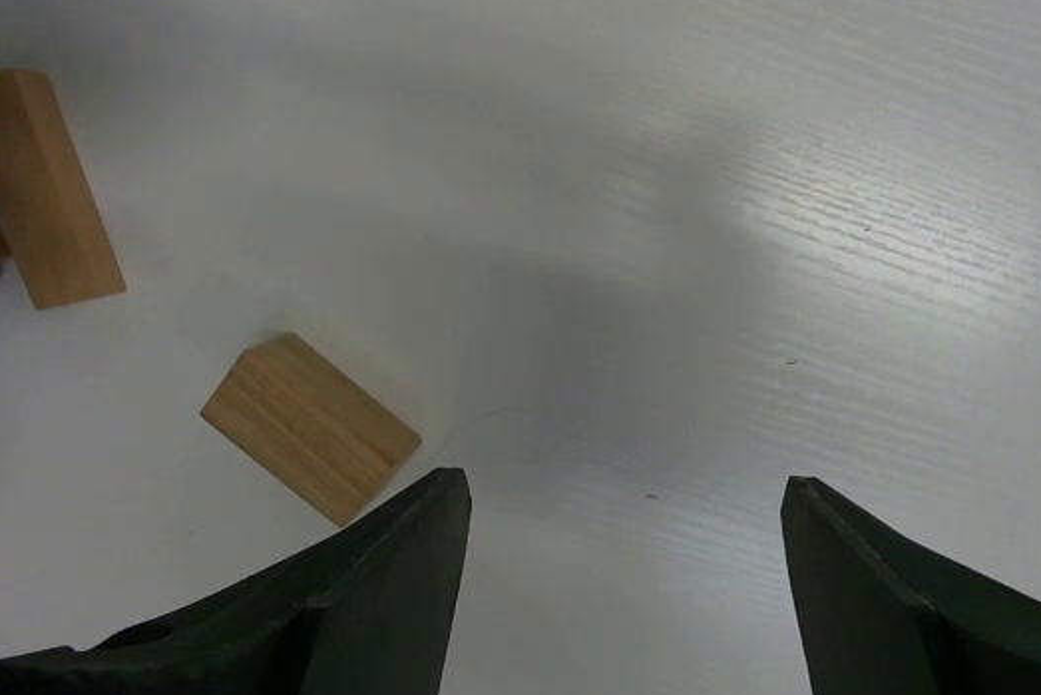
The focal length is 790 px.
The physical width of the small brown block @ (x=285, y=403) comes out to 1.5 in.
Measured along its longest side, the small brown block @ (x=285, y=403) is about 2.3 in.
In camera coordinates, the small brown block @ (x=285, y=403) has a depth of 9.7 in.
